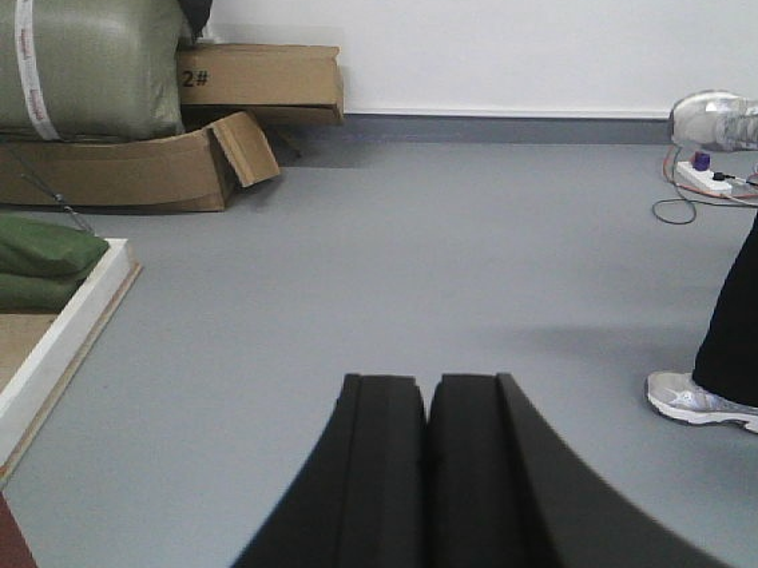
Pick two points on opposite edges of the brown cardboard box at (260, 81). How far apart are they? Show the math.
Real size ≈ 24.9 cm
Edge pixels: (260, 46), (260, 120)
Apparent size = 120 - 46 = 74 px
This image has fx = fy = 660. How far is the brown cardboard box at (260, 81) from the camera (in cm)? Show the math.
Distance = focal length · real size / apparent size = 660 · 24.9 / 74 = 222.1 cm
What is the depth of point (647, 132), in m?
2.485
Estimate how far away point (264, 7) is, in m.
2.260
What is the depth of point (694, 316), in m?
1.631
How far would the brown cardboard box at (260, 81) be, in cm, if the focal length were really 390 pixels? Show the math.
Distance = focal length · real size / apparent size = 390 · 24.9 / 74 = 131.2 cm
